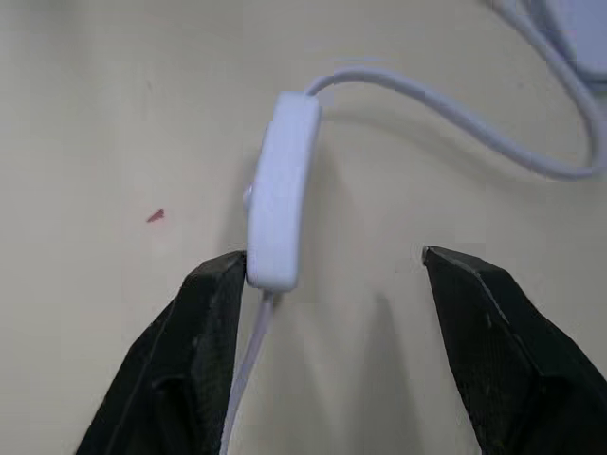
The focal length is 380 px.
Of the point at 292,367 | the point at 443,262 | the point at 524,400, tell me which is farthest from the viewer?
the point at 292,367

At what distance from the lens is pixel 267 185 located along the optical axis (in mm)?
97

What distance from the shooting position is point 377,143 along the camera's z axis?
0.475 feet

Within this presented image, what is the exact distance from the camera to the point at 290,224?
0.09 metres

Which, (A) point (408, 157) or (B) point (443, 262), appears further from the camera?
(A) point (408, 157)

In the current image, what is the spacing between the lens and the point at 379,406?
0.397ft

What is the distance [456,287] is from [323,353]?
0.06 metres

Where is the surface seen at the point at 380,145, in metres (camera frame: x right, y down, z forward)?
(0.032, -0.032, 0.145)

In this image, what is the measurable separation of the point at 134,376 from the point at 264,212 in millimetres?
47

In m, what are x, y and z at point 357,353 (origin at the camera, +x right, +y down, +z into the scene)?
(0.020, 0.042, 0.125)

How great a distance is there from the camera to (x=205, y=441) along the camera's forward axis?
0.07m

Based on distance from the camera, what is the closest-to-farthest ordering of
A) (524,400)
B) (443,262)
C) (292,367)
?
(524,400) < (443,262) < (292,367)

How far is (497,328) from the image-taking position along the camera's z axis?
6.7cm

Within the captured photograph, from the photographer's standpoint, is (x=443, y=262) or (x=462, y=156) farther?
(x=462, y=156)

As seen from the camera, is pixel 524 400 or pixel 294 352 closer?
pixel 524 400

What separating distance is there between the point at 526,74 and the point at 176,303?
17.1 cm

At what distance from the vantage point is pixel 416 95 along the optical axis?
15.0cm

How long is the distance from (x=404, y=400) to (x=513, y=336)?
69 millimetres

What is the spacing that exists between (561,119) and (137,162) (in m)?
0.17

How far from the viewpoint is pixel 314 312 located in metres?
0.13

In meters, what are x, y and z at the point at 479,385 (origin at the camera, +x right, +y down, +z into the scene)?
(0.036, 0.031, 0.073)

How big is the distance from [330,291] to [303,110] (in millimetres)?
61

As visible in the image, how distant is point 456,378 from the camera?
3.26 inches
